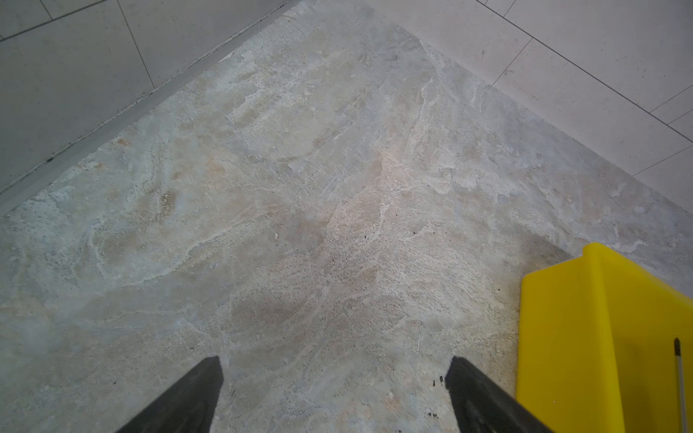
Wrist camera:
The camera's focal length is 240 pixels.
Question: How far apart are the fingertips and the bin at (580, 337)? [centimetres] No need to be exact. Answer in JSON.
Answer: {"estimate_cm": 21}

